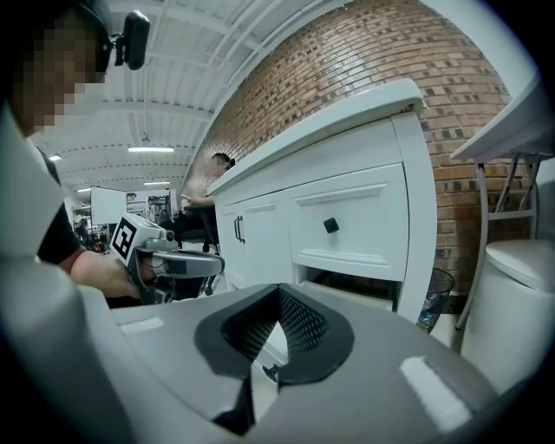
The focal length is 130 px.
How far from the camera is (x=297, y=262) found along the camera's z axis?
1.202 ft

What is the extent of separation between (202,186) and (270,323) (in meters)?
3.283

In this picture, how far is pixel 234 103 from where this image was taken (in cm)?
146.2

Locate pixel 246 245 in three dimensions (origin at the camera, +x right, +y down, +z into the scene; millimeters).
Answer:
(-142, 115, 576)

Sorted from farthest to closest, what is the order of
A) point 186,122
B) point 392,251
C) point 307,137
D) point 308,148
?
point 186,122
point 308,148
point 307,137
point 392,251

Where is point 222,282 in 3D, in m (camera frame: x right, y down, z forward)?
(-0.497, 0.552, 1.052)

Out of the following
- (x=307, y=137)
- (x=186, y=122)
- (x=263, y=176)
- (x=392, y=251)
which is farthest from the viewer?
(x=186, y=122)

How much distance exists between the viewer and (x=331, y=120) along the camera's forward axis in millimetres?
206

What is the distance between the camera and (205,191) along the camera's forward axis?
257.8 cm

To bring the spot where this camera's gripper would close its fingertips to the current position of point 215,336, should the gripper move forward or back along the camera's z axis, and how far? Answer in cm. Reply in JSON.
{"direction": "back", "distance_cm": 6.6}

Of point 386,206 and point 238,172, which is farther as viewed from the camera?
point 238,172

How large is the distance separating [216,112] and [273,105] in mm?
1923

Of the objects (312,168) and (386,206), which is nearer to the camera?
(386,206)

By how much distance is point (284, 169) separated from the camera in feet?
1.191

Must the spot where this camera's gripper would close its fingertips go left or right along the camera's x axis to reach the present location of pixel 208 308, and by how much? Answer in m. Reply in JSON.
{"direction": "left", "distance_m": 0.031}

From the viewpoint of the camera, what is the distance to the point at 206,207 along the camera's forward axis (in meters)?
0.934

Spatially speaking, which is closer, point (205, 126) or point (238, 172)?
point (238, 172)

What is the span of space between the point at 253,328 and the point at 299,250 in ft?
0.974

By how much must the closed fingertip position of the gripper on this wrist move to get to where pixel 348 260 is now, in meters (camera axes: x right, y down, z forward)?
(0.160, 0.035, 0.153)

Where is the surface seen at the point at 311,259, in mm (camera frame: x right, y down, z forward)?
(88, 103, 330)

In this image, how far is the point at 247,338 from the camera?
0.206 feet

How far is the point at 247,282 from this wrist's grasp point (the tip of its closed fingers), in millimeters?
595

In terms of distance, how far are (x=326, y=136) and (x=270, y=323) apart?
337 mm

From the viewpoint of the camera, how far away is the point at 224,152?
5.680 ft

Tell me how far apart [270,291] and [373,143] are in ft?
0.924

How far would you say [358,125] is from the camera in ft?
0.645

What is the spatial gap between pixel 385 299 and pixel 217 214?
90.9cm
